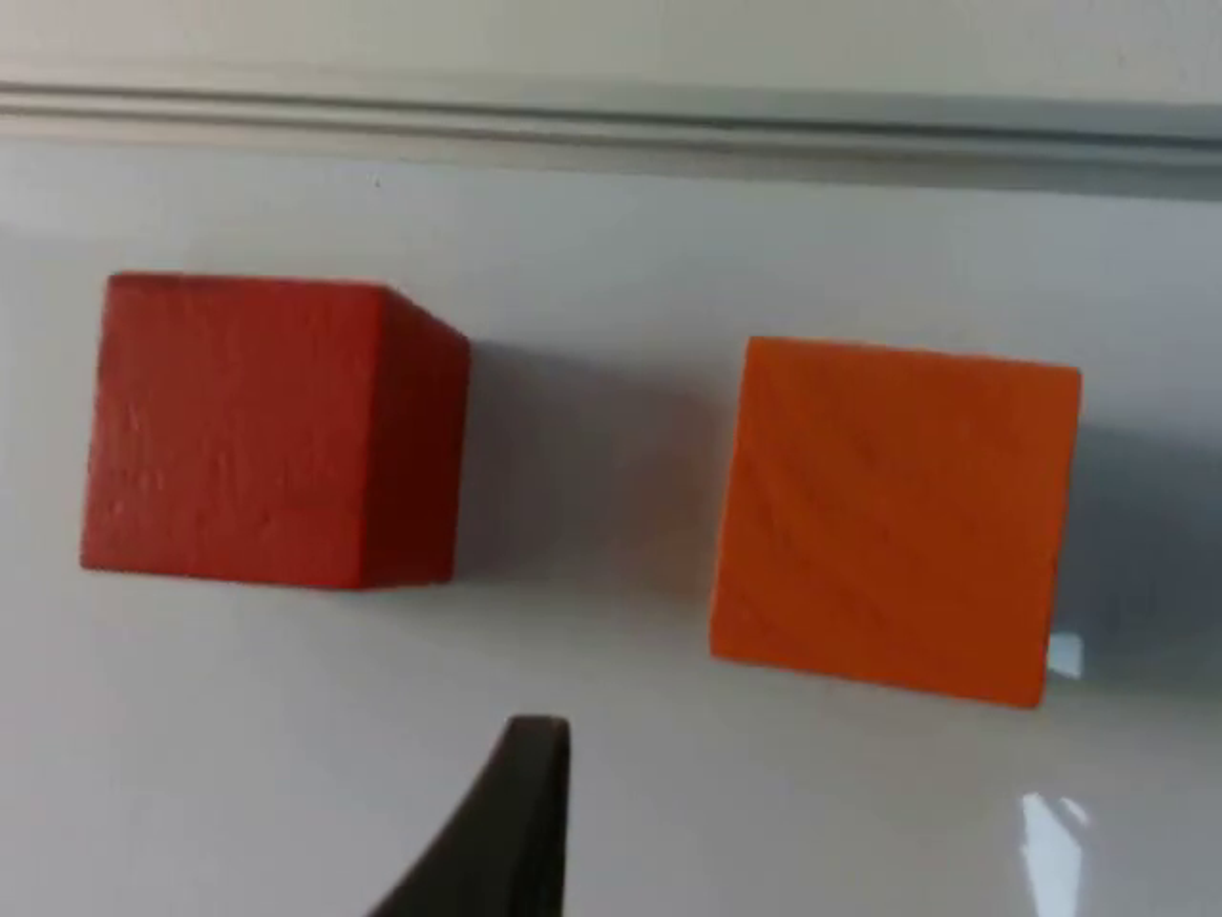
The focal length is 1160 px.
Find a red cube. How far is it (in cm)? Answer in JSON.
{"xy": [268, 428], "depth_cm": 19.5}
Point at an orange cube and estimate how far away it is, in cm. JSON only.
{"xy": [892, 518], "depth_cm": 17.3}
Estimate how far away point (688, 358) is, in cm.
23.5
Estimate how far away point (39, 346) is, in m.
0.26
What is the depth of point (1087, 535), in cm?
21.9
